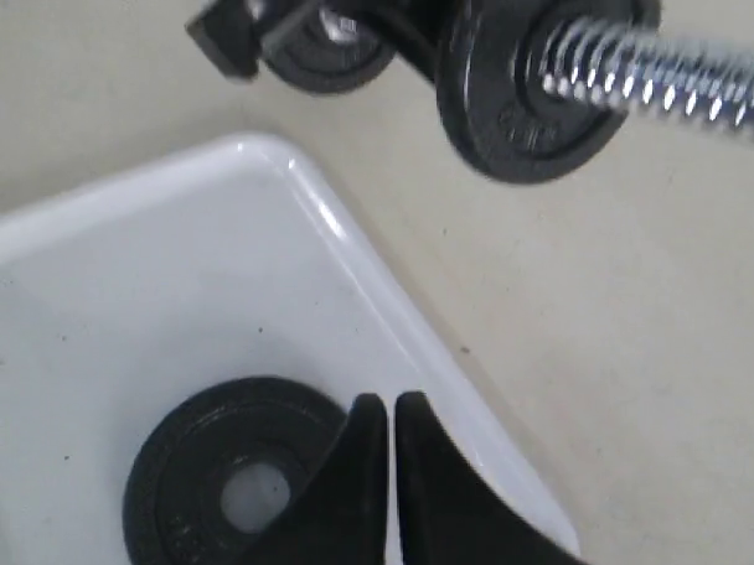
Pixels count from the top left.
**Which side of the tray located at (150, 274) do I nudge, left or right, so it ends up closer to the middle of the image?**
left

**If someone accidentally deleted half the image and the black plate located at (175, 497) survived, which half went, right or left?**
right

